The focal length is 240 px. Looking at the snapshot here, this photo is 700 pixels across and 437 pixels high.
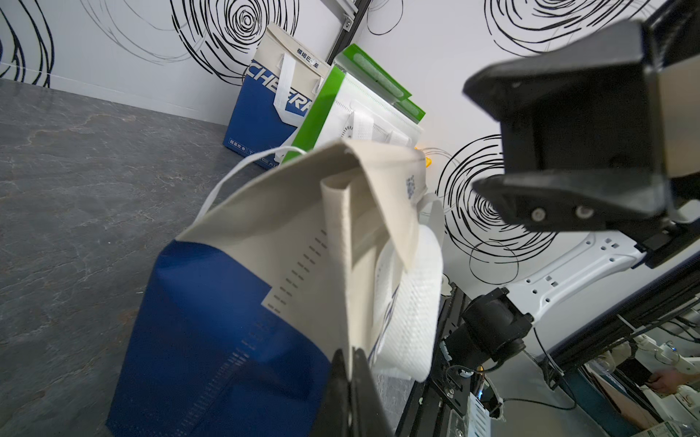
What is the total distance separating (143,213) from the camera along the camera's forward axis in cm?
32.4

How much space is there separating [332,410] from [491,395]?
0.534 metres

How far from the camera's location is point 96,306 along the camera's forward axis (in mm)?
226

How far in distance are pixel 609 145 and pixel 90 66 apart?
2.386 feet

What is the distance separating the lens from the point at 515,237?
2.159 ft

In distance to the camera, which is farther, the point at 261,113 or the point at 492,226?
the point at 492,226

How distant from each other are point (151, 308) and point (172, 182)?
36.6cm

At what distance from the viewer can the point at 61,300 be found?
215 millimetres

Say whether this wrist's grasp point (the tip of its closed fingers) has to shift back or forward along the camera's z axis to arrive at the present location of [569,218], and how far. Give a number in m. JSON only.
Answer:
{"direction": "forward", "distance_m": 0.044}

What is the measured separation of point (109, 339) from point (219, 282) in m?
0.209

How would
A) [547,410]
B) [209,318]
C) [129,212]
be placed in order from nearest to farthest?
[209,318] < [129,212] < [547,410]

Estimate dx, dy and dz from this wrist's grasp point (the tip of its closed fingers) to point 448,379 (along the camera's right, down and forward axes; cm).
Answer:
(17.0, 19.8, 31.5)

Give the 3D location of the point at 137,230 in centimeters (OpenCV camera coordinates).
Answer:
(-26.0, 1.1, 30.2)

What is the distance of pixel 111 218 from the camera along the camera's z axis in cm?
29.5

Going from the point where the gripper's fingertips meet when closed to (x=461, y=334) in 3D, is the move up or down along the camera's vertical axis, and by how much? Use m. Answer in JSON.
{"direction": "down", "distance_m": 0.137}

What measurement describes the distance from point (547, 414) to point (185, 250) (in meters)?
0.728

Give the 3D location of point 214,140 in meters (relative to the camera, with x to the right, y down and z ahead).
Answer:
(-0.312, -0.178, 0.574)

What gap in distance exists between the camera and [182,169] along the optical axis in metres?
0.434

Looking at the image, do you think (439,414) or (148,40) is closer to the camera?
(439,414)

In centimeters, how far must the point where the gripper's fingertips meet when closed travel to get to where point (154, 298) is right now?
8.3

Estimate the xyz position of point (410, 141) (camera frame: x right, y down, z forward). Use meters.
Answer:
(0.078, -0.094, 0.307)

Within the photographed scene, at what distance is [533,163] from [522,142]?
0.048 ft

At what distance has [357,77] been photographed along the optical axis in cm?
30.1

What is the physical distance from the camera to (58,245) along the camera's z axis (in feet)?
0.801

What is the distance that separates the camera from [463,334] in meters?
0.429

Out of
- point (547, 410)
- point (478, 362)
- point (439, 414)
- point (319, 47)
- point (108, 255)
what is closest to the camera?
point (108, 255)

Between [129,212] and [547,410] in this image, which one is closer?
[129,212]
